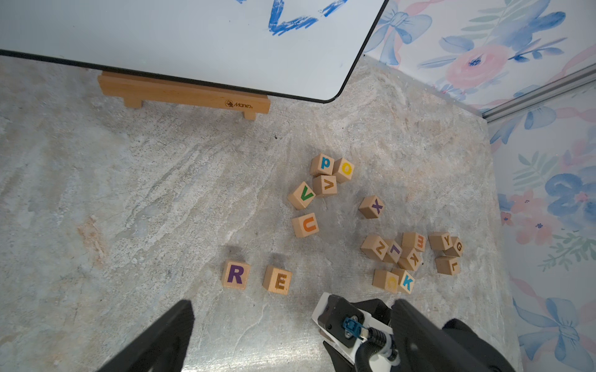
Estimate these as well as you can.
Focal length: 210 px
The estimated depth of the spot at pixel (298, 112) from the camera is 38.5cm.
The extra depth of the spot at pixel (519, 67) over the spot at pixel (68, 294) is 30.3cm.
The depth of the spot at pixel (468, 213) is 54.3cm.
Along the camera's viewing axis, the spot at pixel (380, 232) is 41.5cm out.
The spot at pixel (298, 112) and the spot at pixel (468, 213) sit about 51.3cm from each other.
